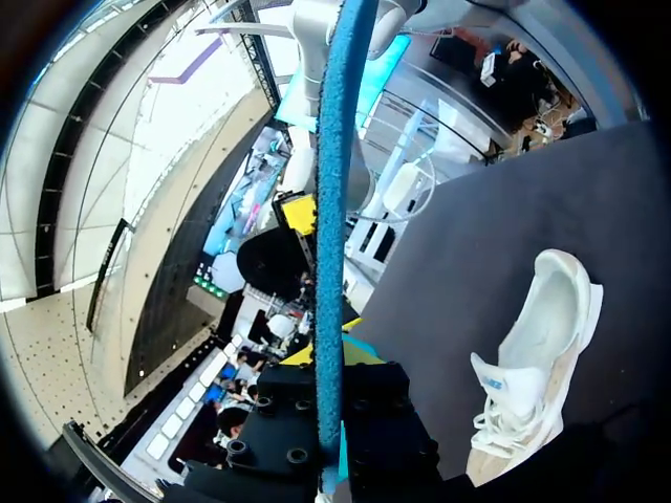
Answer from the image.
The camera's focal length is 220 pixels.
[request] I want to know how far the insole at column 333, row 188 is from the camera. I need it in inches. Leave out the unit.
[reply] 2.1
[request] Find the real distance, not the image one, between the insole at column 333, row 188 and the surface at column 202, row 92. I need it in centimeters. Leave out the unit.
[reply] 604.9
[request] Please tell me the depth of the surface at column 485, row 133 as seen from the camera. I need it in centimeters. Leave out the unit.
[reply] 137.0
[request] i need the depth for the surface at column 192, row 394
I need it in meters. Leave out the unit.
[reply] 4.942
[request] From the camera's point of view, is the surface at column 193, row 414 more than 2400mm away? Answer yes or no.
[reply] Yes
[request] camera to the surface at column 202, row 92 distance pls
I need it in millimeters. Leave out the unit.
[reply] 3487
